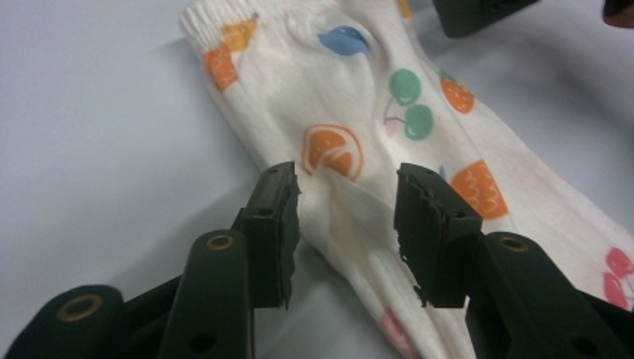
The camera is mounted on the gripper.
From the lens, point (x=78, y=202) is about 12.0 cm away.
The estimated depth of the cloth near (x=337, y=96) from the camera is 12.2 cm.
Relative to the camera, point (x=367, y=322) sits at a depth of 12.6 cm.
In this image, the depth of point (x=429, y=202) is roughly 7.9 cm.
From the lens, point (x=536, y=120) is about 19.9 cm away.
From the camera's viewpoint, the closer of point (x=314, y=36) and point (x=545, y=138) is point (x=314, y=36).
